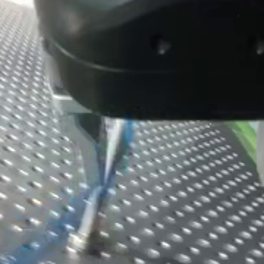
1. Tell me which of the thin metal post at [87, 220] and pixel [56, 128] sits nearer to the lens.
The thin metal post at [87, 220] is nearer the lens.
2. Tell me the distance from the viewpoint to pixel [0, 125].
Looks like 34.8 centimetres.
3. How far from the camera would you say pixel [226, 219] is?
About 32.7 centimetres.
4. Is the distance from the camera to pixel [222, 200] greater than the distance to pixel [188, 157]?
no
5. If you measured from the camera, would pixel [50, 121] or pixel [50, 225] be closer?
The nearer one is pixel [50, 225].
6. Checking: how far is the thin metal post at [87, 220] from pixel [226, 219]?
Best guess: 13.0 centimetres.
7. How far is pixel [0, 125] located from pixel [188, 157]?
~17.0 centimetres
